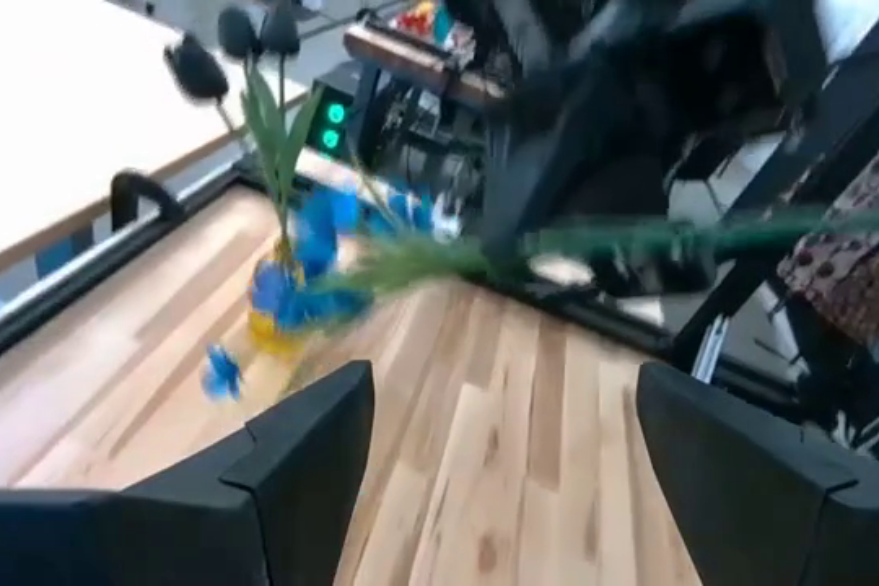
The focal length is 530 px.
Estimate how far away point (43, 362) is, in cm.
47.5
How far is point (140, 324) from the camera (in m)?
0.54
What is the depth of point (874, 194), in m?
2.93
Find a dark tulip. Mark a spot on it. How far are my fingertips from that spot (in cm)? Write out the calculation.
Where the fingertips would meet: at (513, 390), depth ≈ 11.0 cm
Dark tulip: at (197, 74), depth ≈ 36.4 cm
Forward = object depth - fingertip depth = 36.4 - 11.0 = 25.4 cm
Right of the fingertips ≈ -19.6 cm
Down from the fingertips ≈ -17.5 cm
Straight-line distance = √(forward² + right² + down²) = √(25.4² + (-19.6)² + (-17.5)²) = 36.5 cm
